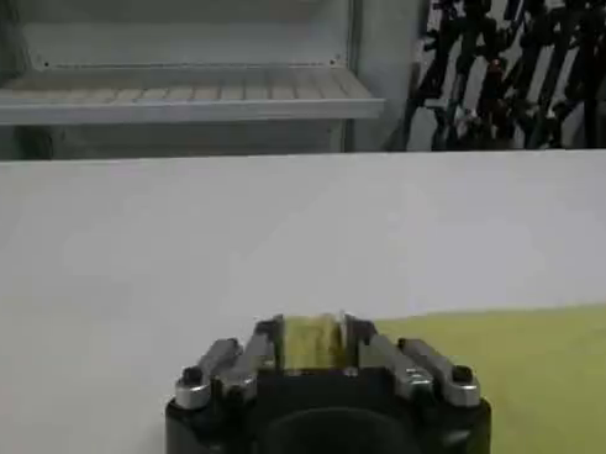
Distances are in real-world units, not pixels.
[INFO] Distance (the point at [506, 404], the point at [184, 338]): 6.6 inches
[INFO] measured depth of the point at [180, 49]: 44.1 inches
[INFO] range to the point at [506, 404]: 7.7 inches
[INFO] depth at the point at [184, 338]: 8.8 inches
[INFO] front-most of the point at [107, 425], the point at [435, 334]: the point at [107, 425]
